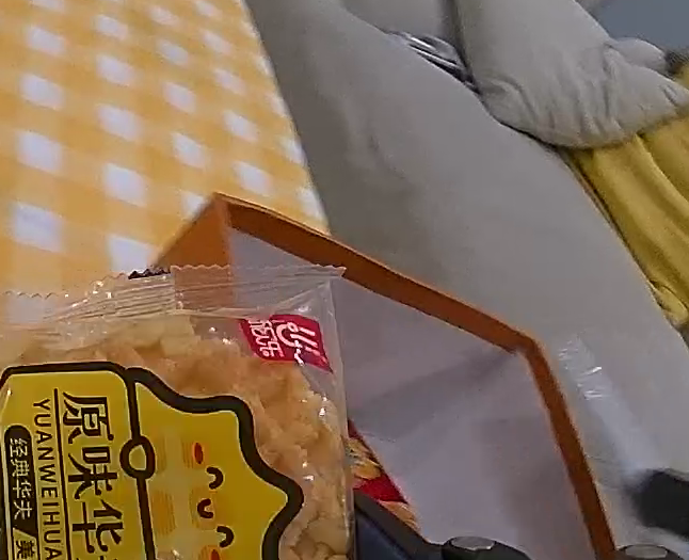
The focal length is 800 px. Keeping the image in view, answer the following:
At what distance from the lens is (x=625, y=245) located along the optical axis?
1.18 m

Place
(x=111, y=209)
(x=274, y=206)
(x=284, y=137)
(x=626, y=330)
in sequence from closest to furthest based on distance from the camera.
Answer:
1. (x=111, y=209)
2. (x=274, y=206)
3. (x=284, y=137)
4. (x=626, y=330)

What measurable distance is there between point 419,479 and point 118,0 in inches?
17.27

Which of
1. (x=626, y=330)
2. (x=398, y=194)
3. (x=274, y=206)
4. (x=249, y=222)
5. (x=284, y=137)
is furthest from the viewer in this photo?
(x=626, y=330)

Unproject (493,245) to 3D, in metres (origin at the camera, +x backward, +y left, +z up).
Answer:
(-0.830, -0.158, 0.036)

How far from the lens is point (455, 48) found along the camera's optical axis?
1.21 m

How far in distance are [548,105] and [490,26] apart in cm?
14.8

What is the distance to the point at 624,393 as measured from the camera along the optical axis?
2.702ft

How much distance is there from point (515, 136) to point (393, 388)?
2.582 ft

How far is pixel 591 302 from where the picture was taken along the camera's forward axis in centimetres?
91.2

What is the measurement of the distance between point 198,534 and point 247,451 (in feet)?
0.05

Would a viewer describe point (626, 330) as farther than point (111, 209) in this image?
Yes

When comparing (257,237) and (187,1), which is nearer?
(257,237)

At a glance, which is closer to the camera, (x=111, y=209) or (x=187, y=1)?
(x=111, y=209)

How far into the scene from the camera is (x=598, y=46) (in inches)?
51.63

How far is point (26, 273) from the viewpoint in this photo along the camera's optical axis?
356 mm

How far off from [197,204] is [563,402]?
252mm

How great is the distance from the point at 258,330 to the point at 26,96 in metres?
0.37

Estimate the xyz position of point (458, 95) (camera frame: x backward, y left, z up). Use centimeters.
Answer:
(-108.0, -16.3, 25.2)

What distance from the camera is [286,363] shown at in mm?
141

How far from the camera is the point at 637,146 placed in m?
1.24

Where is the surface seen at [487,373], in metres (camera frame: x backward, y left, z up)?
(-0.431, -0.080, -0.050)

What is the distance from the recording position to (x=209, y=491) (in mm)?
120
